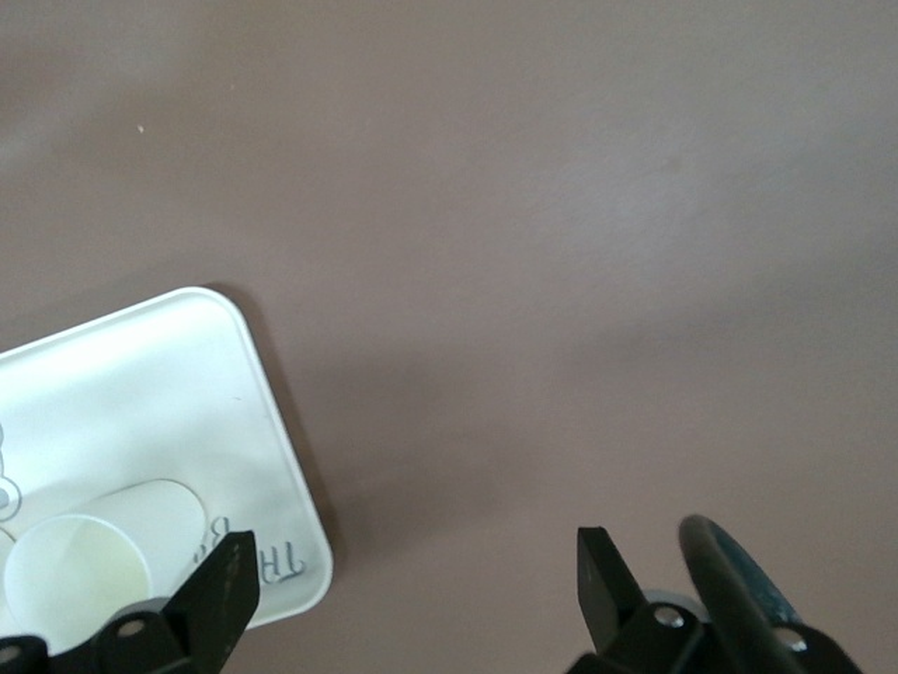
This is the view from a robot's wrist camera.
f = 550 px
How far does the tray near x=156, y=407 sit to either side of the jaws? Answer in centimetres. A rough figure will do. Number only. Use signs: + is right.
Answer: -18
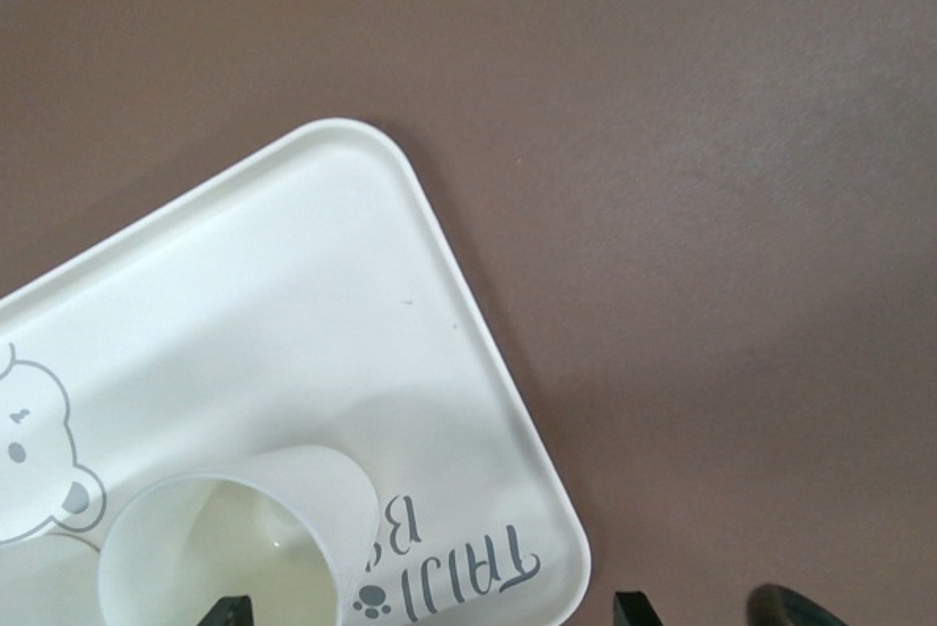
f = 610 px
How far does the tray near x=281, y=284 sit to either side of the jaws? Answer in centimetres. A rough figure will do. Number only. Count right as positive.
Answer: -7
